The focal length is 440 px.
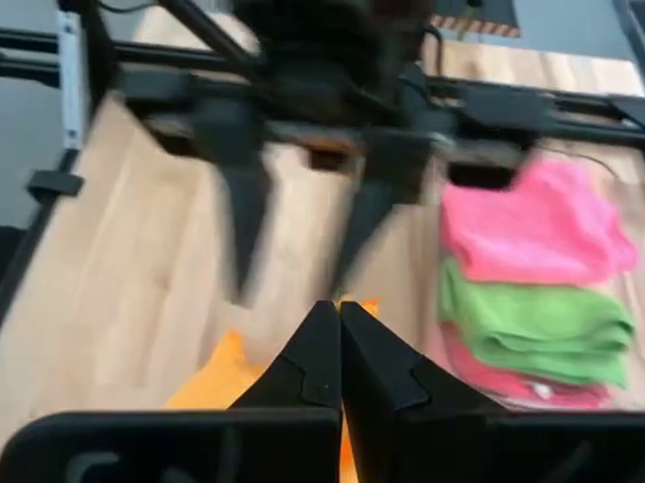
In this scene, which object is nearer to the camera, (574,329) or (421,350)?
(574,329)

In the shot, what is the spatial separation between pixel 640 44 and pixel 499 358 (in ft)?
8.090

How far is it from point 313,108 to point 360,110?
0.020 m

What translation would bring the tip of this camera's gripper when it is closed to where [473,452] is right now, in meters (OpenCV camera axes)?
(0.009, 0.001, -0.068)

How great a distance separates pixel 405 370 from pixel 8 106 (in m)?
2.015

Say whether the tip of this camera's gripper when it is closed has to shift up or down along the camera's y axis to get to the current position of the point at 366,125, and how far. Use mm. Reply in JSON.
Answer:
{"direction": "up", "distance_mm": 70}

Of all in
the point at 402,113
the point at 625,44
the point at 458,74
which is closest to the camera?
the point at 402,113

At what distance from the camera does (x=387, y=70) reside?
0.180m

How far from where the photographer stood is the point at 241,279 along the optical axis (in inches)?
7.51

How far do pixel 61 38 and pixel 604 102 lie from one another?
711 millimetres

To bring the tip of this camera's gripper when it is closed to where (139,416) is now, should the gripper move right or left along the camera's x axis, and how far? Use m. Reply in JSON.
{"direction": "left", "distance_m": 0.020}

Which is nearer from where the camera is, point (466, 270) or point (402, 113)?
point (402, 113)

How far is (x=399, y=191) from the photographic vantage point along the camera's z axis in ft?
0.631

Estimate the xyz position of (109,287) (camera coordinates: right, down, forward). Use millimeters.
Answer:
(-222, 48, 441)

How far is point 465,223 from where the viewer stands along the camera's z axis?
0.398 m

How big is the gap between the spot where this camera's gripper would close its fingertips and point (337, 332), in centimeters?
2.4

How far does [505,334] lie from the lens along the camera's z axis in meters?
0.352

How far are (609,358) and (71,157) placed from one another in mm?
594

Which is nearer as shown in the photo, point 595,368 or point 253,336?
point 595,368

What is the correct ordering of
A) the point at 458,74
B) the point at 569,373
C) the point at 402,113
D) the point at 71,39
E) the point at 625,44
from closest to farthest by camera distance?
1. the point at 402,113
2. the point at 569,373
3. the point at 71,39
4. the point at 458,74
5. the point at 625,44

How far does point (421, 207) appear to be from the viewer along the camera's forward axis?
1.720ft

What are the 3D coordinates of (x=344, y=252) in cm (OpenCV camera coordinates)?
(0.9, 0.5, 18.4)

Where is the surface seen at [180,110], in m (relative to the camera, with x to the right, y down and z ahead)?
(-0.067, -0.062, 0.201)

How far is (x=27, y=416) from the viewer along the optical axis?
0.374 m

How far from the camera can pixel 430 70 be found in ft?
2.102

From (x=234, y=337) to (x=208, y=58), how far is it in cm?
39.2

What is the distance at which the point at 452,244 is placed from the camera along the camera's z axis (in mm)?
401
